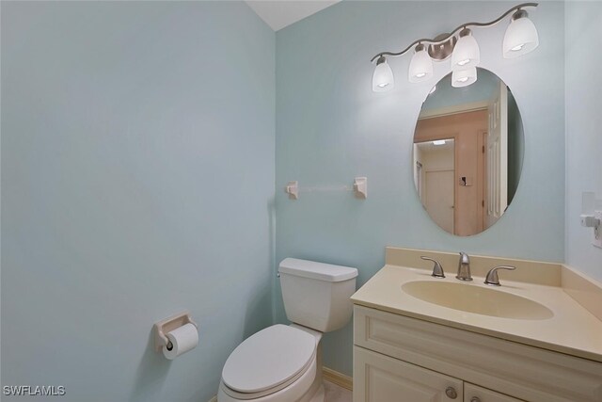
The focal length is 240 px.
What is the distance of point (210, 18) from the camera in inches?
52.9

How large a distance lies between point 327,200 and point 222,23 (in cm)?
124

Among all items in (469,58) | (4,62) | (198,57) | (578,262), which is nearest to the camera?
(4,62)

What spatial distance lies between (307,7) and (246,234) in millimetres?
1558

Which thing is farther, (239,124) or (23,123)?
(239,124)

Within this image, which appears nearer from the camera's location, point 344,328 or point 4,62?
point 4,62

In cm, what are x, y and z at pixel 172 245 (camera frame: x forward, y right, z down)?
(116, -63, 22)

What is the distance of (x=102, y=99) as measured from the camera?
92cm

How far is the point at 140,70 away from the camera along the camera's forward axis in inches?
40.8

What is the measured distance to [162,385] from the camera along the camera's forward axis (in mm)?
1107

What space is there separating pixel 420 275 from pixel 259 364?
88 cm

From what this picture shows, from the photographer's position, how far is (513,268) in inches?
41.0

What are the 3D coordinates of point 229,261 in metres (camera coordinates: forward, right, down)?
(1.45, -0.44, 0.37)

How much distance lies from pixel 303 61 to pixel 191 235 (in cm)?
138

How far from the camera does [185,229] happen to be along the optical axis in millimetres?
1219

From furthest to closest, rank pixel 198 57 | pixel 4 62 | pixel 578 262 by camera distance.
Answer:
pixel 198 57 > pixel 578 262 > pixel 4 62

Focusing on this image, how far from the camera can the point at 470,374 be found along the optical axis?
75 cm

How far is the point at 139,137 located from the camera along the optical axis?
3.41 feet

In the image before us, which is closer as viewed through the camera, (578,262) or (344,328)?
(578,262)

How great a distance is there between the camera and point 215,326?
1360mm

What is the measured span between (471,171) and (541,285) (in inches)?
22.4

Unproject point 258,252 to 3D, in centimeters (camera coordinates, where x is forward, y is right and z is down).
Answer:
(168, -30, 36)

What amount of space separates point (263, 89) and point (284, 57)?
0.31 m
